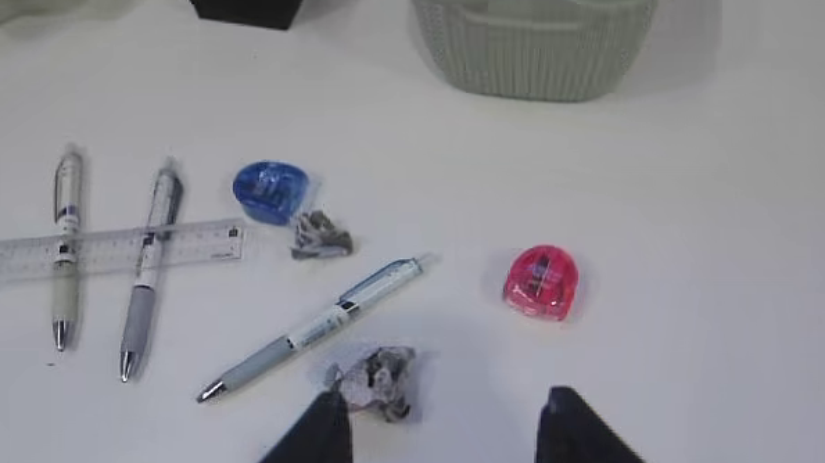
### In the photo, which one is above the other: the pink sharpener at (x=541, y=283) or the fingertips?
The pink sharpener at (x=541, y=283)

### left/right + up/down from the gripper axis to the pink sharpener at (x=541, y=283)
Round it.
Right: 6 cm and down: 9 cm

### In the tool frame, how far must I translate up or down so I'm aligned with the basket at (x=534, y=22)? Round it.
Up: 4 cm

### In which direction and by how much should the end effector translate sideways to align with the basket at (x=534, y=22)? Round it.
Right: 6 cm

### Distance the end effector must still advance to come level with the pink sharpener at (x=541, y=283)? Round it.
23 cm

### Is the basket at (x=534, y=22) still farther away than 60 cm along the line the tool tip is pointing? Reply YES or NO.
NO

